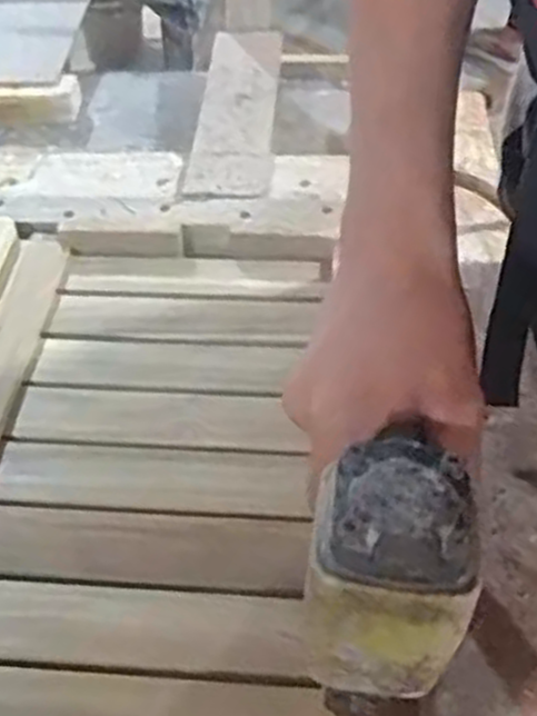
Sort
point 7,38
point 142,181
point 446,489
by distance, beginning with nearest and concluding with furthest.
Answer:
point 446,489
point 142,181
point 7,38

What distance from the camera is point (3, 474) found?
1.803 feet

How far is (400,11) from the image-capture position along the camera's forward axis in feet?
1.24

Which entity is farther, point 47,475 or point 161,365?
point 161,365

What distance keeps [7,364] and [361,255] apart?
33.6cm

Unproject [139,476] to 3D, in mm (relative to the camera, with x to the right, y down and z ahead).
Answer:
(-81, 74, 550)

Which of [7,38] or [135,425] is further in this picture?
[7,38]

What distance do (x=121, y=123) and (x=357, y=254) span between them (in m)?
0.64

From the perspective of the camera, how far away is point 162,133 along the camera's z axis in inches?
36.21

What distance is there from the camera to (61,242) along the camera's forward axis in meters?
0.72

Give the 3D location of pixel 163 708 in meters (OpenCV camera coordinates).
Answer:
(-0.052, 0.176, 0.436)

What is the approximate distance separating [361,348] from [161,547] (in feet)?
0.70

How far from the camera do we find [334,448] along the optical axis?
0.35 m

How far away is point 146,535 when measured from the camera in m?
0.52

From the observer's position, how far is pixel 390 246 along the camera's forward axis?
0.37 m

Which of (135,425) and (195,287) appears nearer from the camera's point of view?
(135,425)

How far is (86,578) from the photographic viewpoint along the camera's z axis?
1.633 feet

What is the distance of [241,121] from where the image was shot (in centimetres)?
83.7

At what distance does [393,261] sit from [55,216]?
1.463 feet

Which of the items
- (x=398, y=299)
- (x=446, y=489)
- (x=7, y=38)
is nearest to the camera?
(x=446, y=489)

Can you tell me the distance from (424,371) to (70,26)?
811 mm

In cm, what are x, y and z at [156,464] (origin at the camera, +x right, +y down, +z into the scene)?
(-7.1, 6.8, 55.7)

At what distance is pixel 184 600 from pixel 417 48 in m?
0.30
